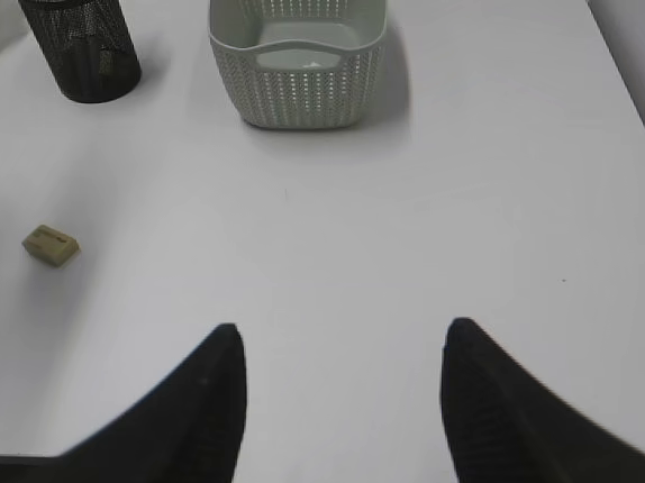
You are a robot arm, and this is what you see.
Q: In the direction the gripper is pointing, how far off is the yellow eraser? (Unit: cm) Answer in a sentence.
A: Depth-wise, along the approach, the yellow eraser lies in front of the fingers by 26.8 cm.
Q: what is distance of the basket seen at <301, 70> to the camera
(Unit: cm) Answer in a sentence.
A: The image puts the basket seen at <301, 70> at a depth of 42.7 cm.
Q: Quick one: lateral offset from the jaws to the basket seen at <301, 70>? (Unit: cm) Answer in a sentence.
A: Measured sideways from the fingers, the position of the basket seen at <301, 70> is 2.9 cm to the left.
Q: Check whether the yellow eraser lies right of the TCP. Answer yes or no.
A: no
